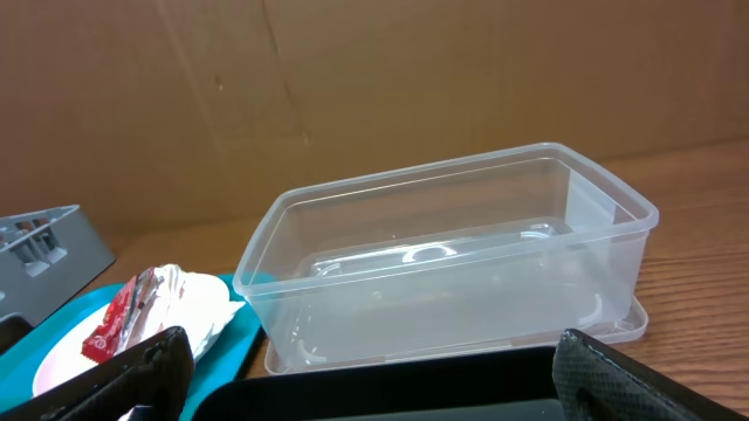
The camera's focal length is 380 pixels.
[INFO] the teal tray seen at (x=217, y=370) side relative to gripper (left/right): left
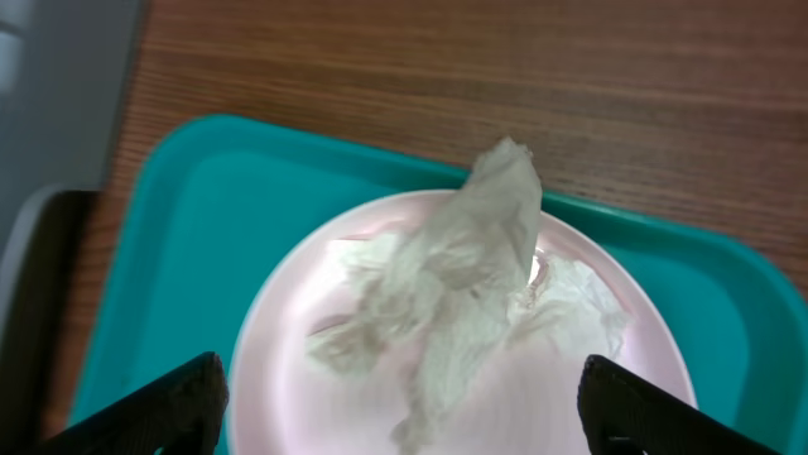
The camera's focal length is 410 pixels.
[INFO] the teal tray seen at (x=248, y=181) side relative to gripper (left/right): left
